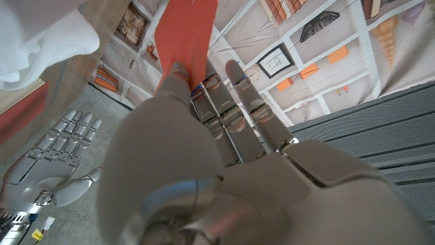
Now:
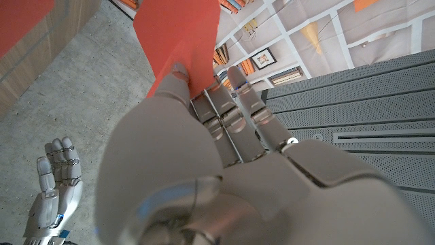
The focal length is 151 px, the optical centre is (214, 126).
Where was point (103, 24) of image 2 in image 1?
[84, 104]
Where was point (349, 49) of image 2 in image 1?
[285, 113]
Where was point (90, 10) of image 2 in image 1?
[74, 96]
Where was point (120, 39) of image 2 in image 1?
[99, 115]
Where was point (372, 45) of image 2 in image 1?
[299, 110]
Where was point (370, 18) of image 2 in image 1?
[290, 94]
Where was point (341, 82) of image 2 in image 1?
[298, 130]
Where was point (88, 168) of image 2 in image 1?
out of view
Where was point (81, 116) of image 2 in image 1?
hidden
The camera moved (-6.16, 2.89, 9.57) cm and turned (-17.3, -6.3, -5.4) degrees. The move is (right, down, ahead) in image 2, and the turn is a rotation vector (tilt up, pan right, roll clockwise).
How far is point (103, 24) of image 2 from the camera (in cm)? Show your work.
Match in image 1: (84, 104)
Lens distortion: small, but non-square pixels can throw off triangulation
Depth ≈ 75.4 cm
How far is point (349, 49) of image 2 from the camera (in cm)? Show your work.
Match in image 1: (285, 113)
Lens distortion: small, but non-square pixels can throw off triangulation
Depth ≈ 58.4 cm
